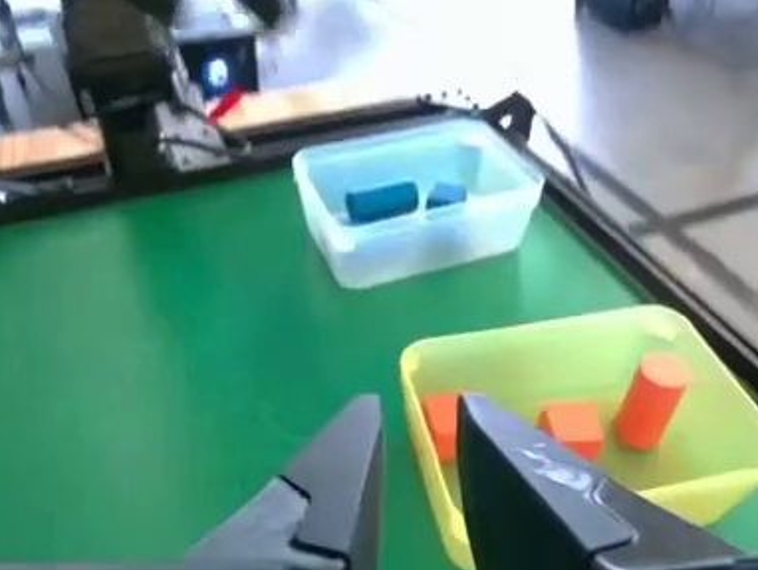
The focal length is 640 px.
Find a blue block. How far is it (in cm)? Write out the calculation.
Position in the image: (389, 201)
Edges: (348, 209), (416, 196)
Size in pixels = √((416 - 348)² + (209 - 196)²) = 69 px
Real size ≈ 6.2 cm
Depth = focal length · real size / size in pixels = 640 · 6.2 / 69 = 57.5 cm
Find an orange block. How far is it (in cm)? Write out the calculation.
Position in the image: (566, 420)
Edges: (549, 406), (603, 440)
Size in pixels = √((603 - 549)² + (440 - 406)²) = 64 px
Real size ≈ 3.7 cm
Depth = focal length · real size / size in pixels = 640 · 3.7 / 64 = 37.0 cm
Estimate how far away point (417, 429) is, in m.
0.370
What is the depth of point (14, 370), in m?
0.479
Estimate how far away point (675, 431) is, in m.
0.420
